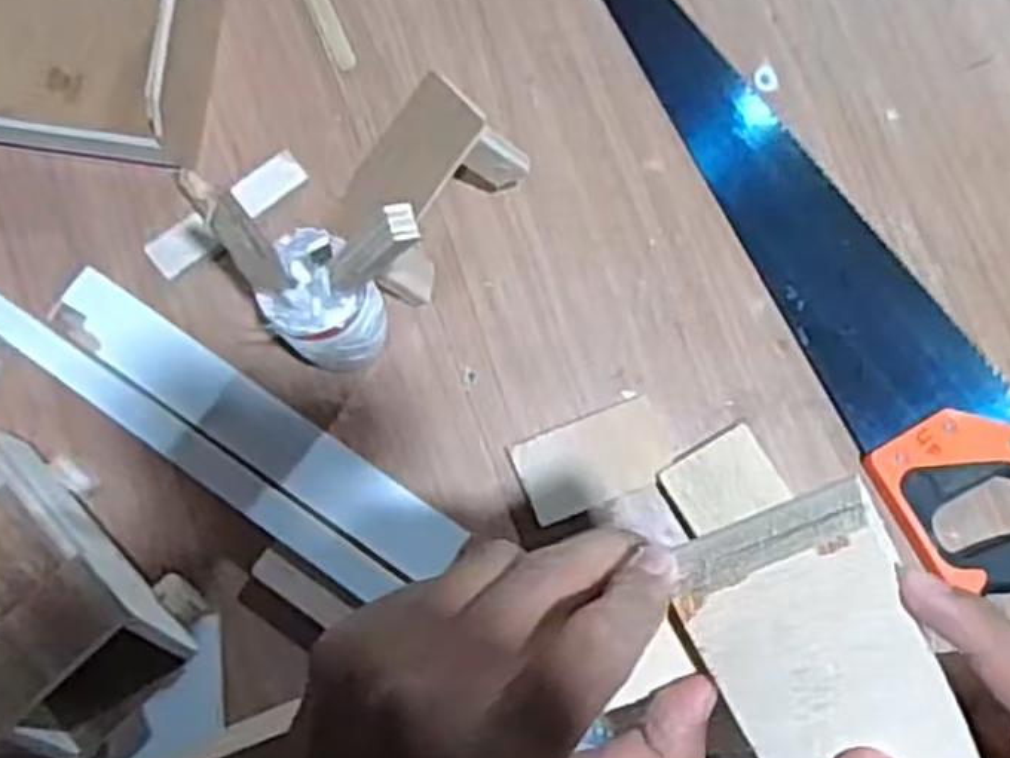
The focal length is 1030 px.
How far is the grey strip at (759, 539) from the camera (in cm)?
27.3
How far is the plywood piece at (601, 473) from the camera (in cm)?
65.7
